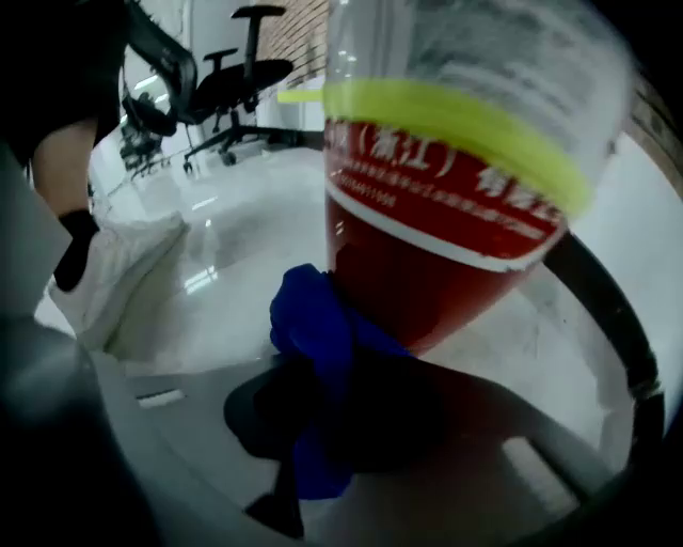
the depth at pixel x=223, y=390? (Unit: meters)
Pixel x=223, y=390 sits about 0.100 m away.
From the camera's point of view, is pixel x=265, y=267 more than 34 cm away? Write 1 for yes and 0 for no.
0
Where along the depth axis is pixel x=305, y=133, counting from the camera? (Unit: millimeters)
Somewhere near 650 mm.
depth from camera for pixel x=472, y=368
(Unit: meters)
Around 0.116 m.
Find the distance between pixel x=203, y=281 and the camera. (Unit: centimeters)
Depth: 17.2 cm.
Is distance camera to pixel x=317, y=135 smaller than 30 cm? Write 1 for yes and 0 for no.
0
